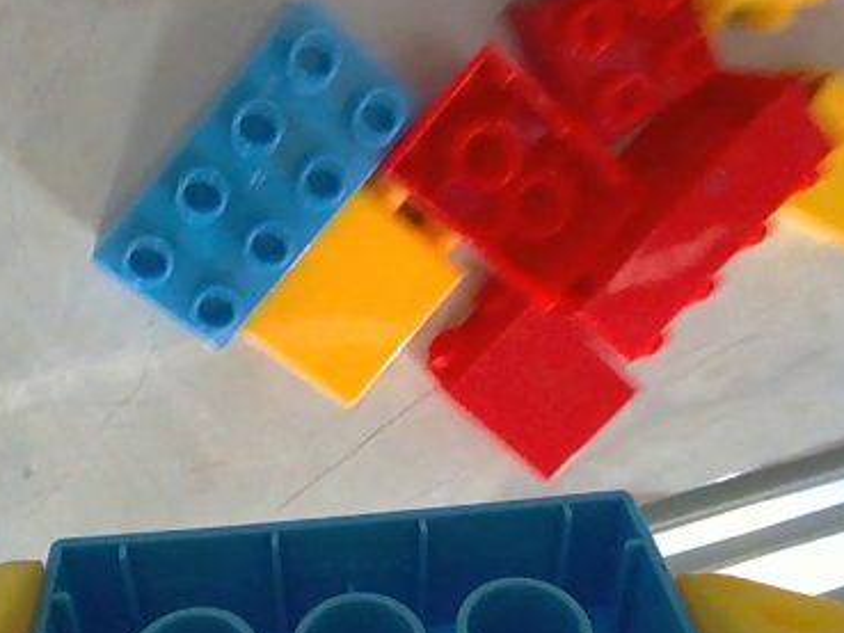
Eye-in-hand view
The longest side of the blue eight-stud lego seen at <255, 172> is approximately 6 centimeters.
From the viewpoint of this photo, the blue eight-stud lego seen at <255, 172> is 17 centimeters away.
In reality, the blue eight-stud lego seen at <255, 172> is 3 centimeters wide.
